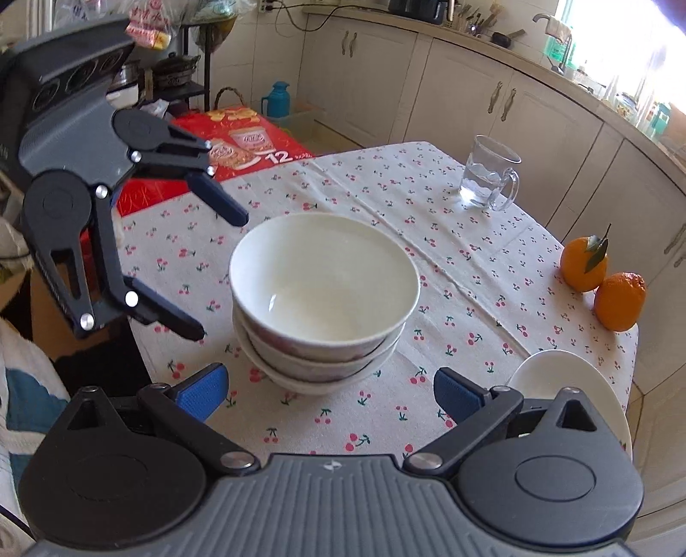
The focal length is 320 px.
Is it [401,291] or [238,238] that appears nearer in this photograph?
[401,291]

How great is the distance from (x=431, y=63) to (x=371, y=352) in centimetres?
136.7

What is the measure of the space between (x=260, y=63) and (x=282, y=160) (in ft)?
4.791

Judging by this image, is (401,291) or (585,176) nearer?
(401,291)

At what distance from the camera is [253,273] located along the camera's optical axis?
0.640ft

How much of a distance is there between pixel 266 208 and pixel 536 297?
0.354m

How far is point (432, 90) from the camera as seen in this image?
1.098 meters

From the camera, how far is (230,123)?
567 millimetres

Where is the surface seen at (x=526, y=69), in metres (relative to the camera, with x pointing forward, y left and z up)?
(0.736, -0.667, 0.772)

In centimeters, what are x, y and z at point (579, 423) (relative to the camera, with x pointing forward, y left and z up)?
(6.4, -7.0, -3.7)

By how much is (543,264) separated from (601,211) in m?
0.774

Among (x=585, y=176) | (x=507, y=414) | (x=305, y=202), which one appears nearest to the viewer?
(x=507, y=414)

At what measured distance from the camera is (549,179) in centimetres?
91.0

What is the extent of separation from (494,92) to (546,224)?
542mm

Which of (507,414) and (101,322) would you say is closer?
(507,414)

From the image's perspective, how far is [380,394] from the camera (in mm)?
238

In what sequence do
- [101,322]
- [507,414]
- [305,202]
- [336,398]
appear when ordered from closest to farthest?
[507,414]
[101,322]
[336,398]
[305,202]

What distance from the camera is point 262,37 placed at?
1.293 metres

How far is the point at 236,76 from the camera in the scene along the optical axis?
1.402m

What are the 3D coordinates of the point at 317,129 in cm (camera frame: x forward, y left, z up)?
(172.5, 8.9, 98.2)

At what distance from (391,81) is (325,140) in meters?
0.597

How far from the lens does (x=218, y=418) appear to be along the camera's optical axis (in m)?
0.203

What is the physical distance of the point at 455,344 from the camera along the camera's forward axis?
0.281m
